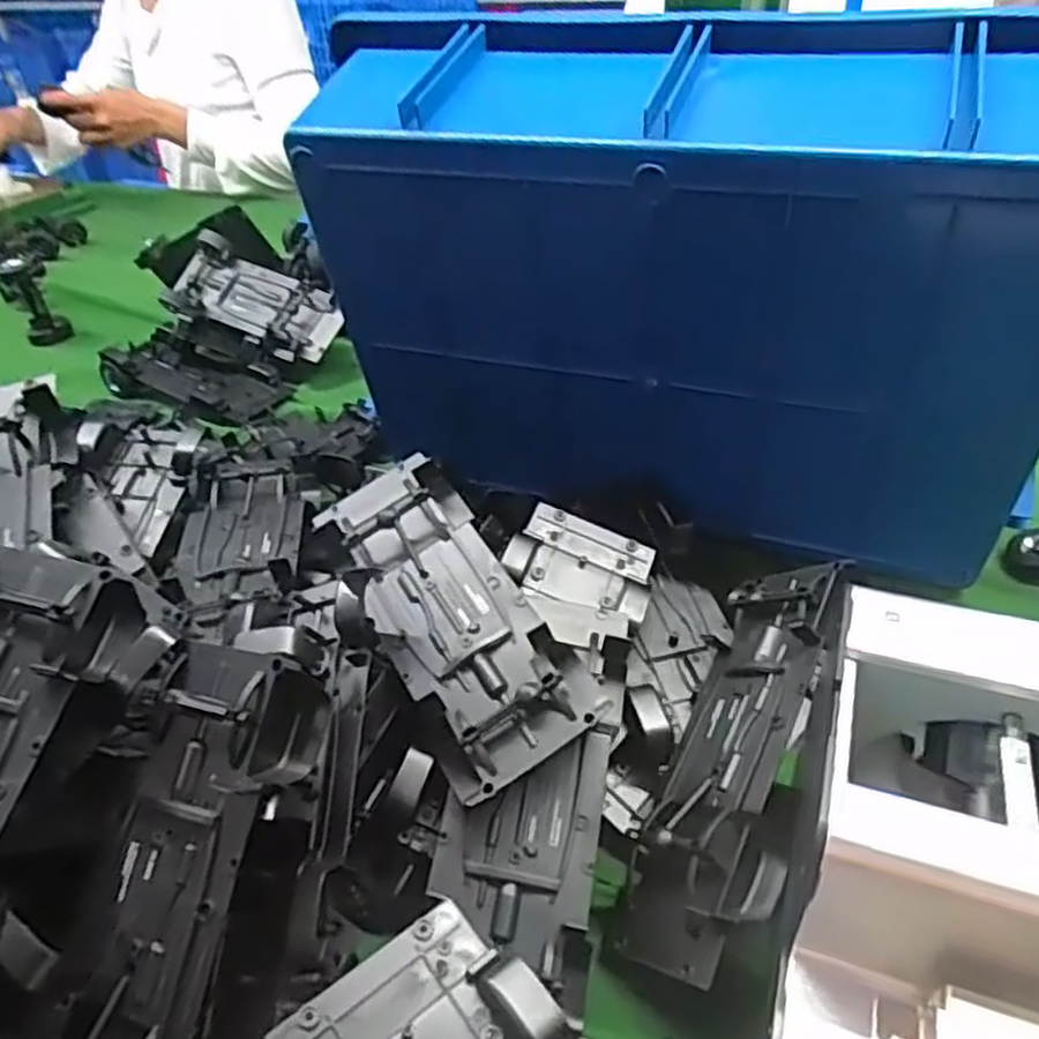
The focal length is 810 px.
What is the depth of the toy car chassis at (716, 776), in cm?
35.8
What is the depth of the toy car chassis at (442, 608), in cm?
40.1
